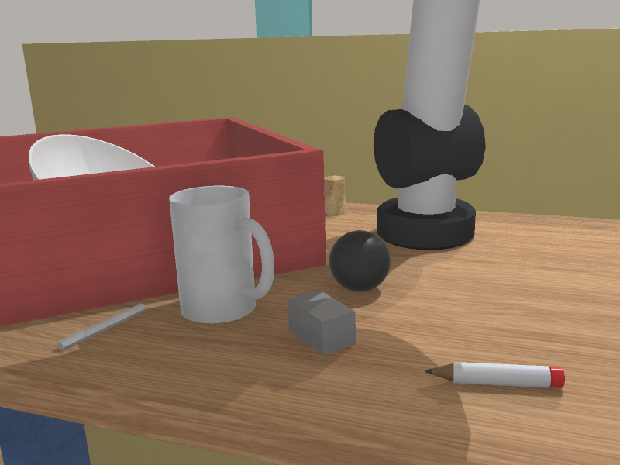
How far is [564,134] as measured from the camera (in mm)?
1025

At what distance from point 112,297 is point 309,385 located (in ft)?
0.75

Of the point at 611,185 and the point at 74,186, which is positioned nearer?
the point at 74,186

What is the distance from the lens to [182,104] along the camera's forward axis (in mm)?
1238

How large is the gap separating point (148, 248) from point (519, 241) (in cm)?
40.6

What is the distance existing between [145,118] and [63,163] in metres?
0.57

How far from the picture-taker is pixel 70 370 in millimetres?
462

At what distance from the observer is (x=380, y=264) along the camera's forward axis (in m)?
0.56

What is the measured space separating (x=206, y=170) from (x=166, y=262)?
93 mm

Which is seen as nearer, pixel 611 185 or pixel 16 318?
pixel 16 318

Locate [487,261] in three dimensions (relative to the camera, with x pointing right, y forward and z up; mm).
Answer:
(184, 650, -30)

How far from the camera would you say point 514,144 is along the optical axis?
1.06 metres

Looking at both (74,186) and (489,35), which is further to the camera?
(489,35)

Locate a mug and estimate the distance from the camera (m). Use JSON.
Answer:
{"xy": [218, 253], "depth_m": 0.513}

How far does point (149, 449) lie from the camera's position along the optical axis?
1557mm

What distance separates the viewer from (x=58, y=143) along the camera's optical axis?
72.5cm

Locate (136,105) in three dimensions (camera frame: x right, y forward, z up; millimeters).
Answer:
(-353, 1274, 257)

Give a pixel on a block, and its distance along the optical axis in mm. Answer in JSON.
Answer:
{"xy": [322, 322], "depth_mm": 465}

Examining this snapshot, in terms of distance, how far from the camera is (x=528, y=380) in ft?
1.37
